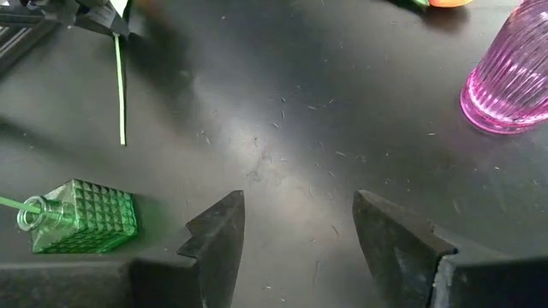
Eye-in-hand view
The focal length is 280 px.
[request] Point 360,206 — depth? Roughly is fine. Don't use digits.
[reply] ninety-eight millimetres
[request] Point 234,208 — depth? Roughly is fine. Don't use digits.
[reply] eighty-six millimetres
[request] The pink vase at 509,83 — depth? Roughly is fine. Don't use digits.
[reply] one hundred eighty-eight millimetres
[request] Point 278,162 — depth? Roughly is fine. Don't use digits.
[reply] two hundred eighty millimetres
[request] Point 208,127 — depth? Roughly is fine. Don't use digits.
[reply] three hundred seventeen millimetres
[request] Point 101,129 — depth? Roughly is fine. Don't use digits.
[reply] three hundred sixty-four millimetres
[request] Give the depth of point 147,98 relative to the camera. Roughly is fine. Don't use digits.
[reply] three hundred fifty-seven millimetres
